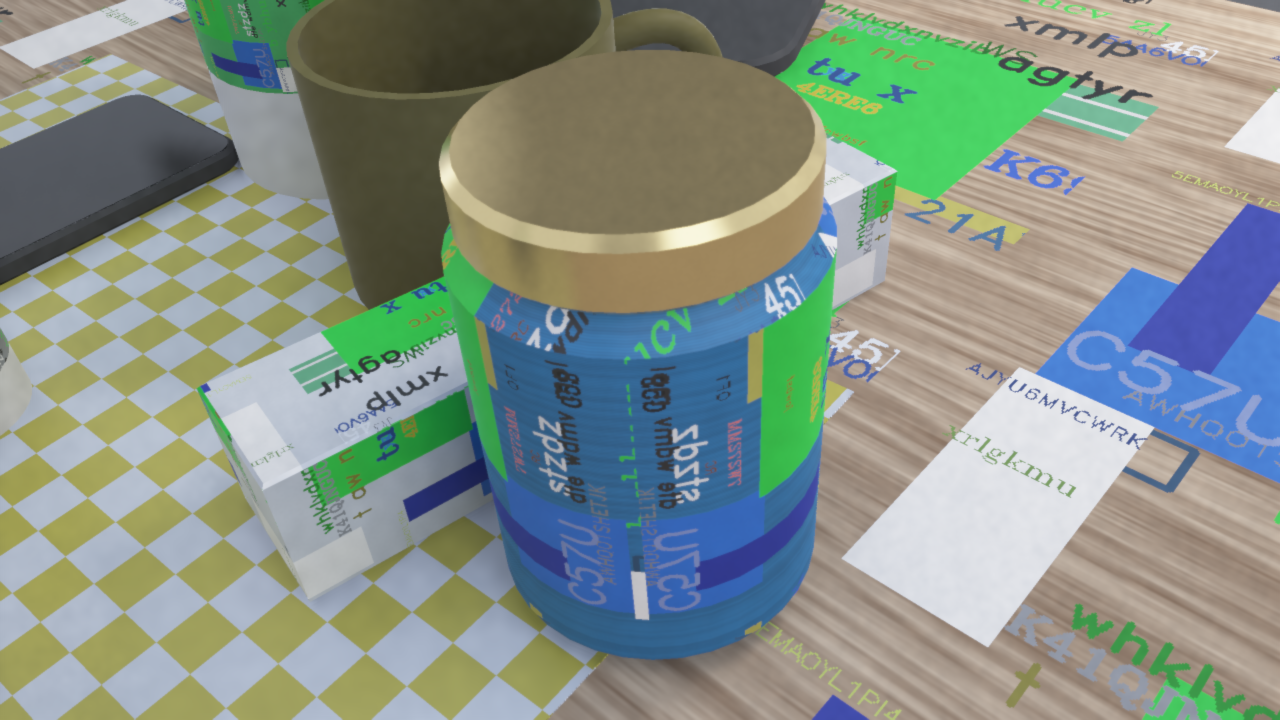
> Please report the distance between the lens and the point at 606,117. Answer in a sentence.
The point at 606,117 has a depth from the camera of 18.3 centimeters.
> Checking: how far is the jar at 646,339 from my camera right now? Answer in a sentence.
Relative to the camera, the jar at 646,339 sits at a depth of 16.6 centimeters.
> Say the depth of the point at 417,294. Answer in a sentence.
The point at 417,294 appears at a camera distance of 26.3 centimeters.
